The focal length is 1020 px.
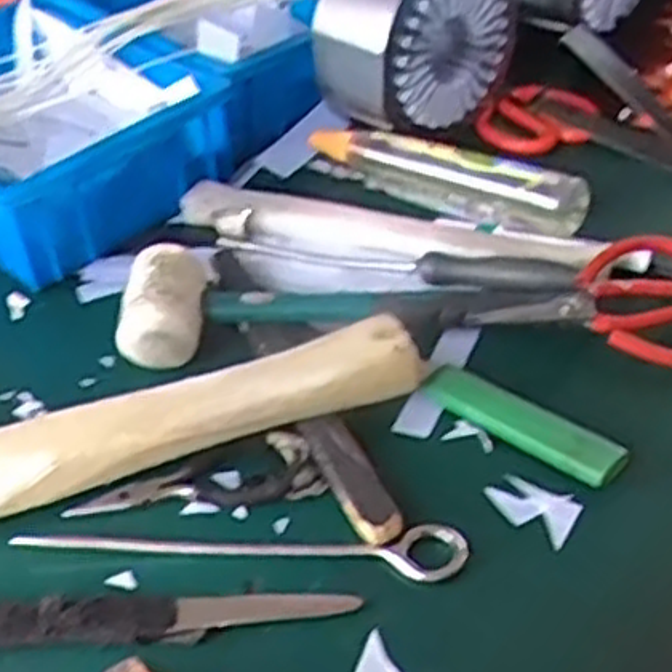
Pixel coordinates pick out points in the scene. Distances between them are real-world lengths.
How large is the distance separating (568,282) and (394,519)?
0.615 feet

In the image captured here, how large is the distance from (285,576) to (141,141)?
1.117 feet

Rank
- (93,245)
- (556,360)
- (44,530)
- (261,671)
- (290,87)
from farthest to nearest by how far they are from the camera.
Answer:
1. (290,87)
2. (93,245)
3. (556,360)
4. (44,530)
5. (261,671)

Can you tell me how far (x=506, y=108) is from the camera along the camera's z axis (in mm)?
829

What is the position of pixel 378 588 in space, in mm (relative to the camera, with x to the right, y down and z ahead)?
(20, 119, 479)

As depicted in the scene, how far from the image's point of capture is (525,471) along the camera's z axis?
1.729ft

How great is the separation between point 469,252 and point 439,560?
241mm

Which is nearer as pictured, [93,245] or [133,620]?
[133,620]

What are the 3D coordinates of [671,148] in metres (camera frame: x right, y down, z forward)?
(0.240, -0.134, 0.748)

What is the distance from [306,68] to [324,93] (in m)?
0.025

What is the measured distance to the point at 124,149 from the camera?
0.683 m

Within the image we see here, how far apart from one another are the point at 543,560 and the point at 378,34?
14.80 inches

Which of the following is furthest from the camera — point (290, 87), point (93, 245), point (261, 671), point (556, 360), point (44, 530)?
point (290, 87)

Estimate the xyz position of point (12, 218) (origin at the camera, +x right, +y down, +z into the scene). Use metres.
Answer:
(-0.206, -0.075, 0.641)

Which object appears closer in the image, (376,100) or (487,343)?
(487,343)

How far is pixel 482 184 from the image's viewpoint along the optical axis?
27.49 inches

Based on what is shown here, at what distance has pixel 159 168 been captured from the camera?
712mm

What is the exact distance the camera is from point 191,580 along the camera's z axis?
0.487m

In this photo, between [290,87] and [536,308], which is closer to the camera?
[536,308]

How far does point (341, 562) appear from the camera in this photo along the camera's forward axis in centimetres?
48.6

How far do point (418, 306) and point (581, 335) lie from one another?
0.311 feet

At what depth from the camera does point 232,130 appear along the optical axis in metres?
0.751

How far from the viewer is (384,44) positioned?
68.9cm
